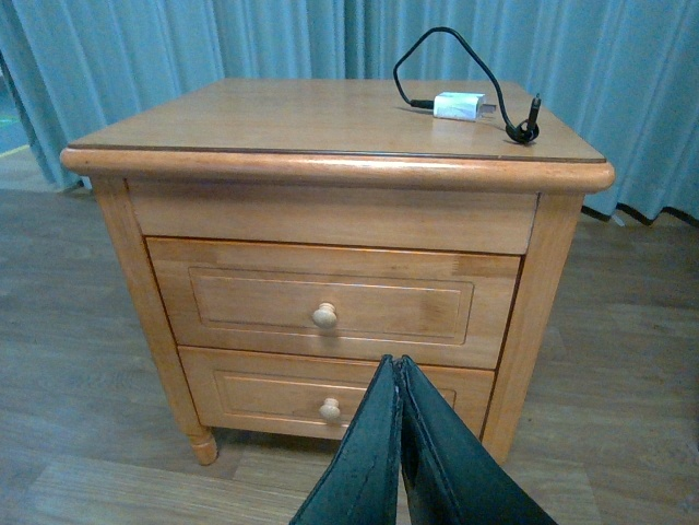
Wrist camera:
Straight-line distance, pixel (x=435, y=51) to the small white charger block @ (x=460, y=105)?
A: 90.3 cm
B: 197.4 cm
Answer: A
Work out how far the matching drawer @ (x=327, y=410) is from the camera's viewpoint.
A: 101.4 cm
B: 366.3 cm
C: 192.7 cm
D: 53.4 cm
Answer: D
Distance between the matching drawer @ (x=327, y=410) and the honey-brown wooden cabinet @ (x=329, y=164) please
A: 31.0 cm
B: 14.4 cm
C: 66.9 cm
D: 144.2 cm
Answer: A
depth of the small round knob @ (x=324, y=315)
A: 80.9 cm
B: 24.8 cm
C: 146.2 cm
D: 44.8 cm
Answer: D
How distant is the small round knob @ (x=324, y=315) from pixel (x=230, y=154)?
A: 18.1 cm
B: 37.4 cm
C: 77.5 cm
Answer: A
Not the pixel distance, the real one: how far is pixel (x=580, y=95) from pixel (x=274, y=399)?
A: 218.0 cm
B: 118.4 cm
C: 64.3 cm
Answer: B
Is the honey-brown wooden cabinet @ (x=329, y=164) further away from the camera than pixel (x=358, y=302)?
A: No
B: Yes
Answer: A
